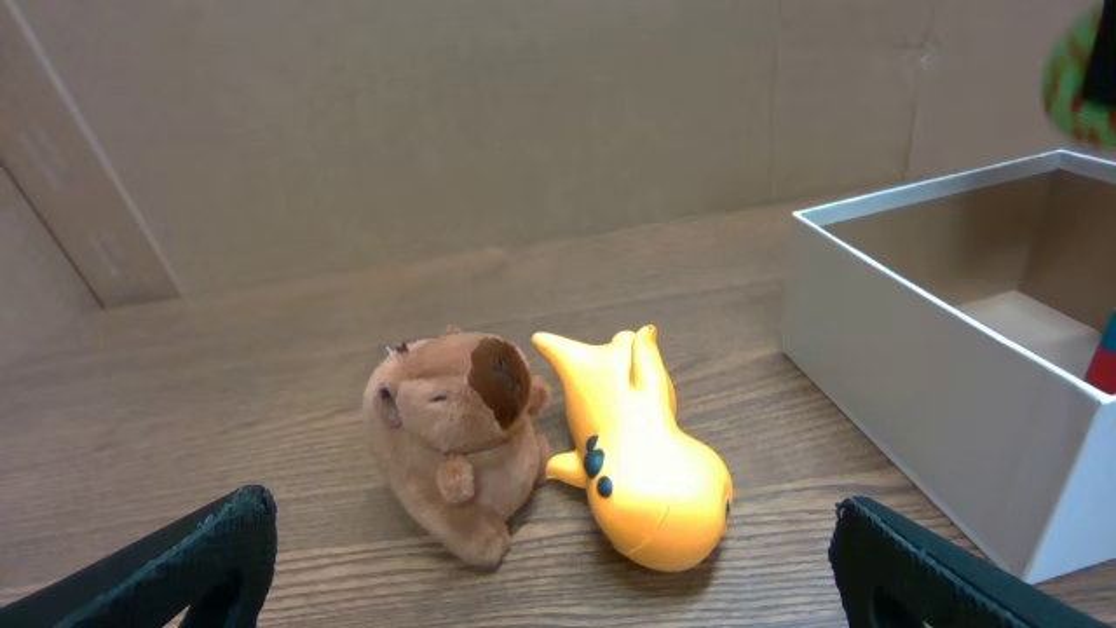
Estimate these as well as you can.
1. Jaw opening for the brown plush animal at x=455, y=398 in millimetres?
101
2. What depth does the camera see the brown plush animal at x=455, y=398 at in millimetres?
245
